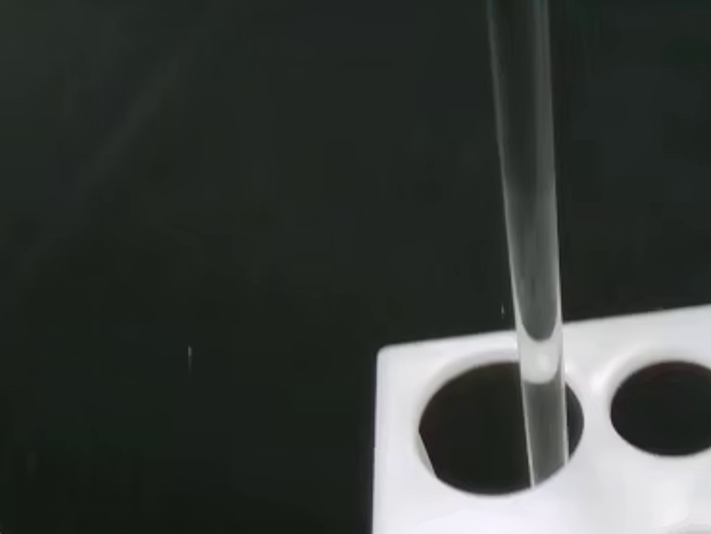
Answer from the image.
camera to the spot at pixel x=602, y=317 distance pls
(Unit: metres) Looks like 0.337 metres.
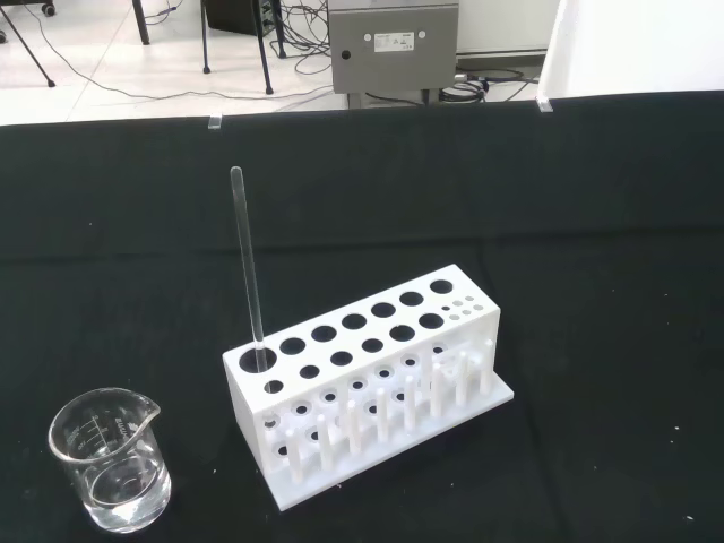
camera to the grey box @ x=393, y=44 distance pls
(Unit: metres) Looks like 2.242 metres.
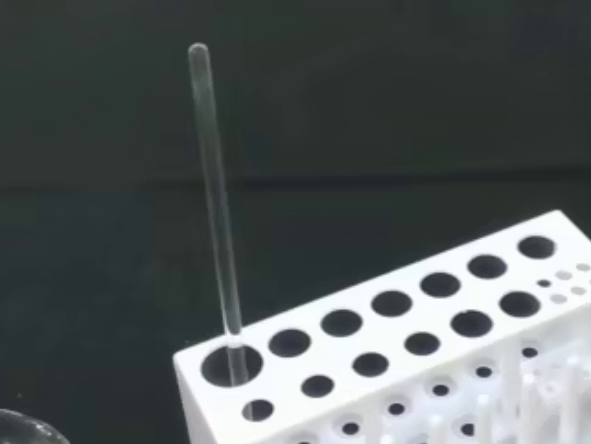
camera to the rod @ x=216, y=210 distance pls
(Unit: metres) Looks like 0.517 metres.
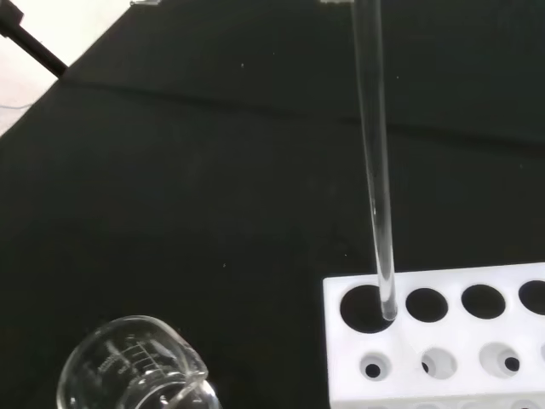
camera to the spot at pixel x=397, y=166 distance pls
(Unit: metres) Looks like 0.464 metres.
